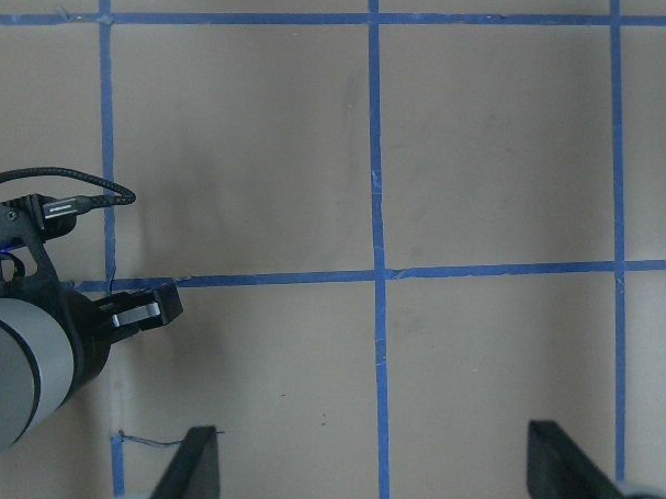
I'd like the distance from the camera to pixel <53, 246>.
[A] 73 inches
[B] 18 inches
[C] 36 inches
[B] 18 inches

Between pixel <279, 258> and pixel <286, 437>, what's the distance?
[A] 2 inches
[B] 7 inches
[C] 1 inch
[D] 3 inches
[B] 7 inches

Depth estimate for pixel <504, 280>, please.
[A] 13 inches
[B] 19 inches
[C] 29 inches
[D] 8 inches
[B] 19 inches

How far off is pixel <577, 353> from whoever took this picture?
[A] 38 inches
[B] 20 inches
[B] 20 inches

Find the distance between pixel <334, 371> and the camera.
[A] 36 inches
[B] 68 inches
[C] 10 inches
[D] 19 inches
[D] 19 inches

